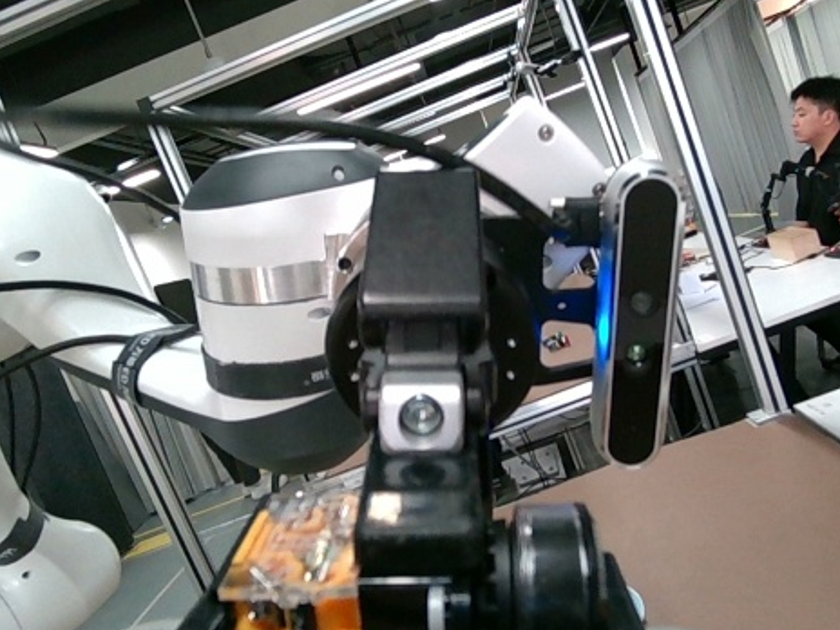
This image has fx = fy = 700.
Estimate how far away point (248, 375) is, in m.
0.284
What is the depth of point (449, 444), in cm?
12.8
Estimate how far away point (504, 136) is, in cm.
23.1
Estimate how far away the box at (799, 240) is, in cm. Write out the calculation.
Actual size ≈ 17.4 cm
Opposite edges: (771, 252), (816, 234)
Size in the image = √((816 - 771)² + (252 - 234)²) = 48 px
Depth = focal length × actual size / size in the image = 700 × 17.4 / 48 = 253.7 cm
